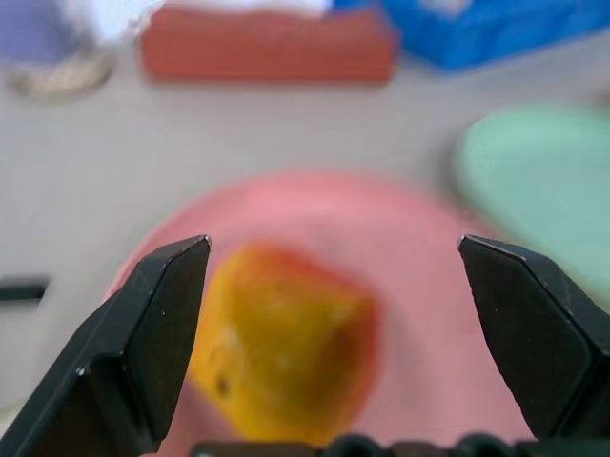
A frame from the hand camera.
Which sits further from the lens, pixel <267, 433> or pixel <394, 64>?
Pixel <394, 64>.
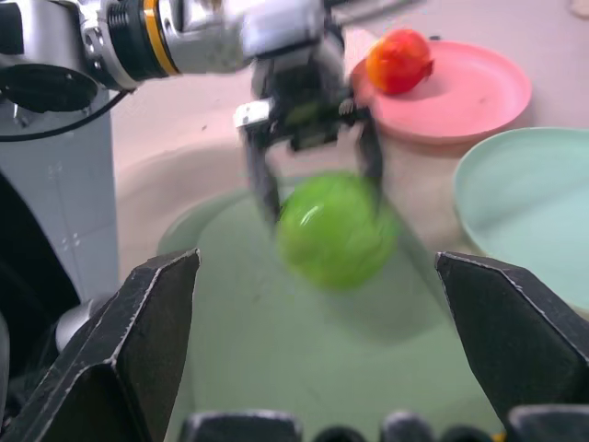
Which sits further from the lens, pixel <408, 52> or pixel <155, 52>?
Pixel <408, 52>.
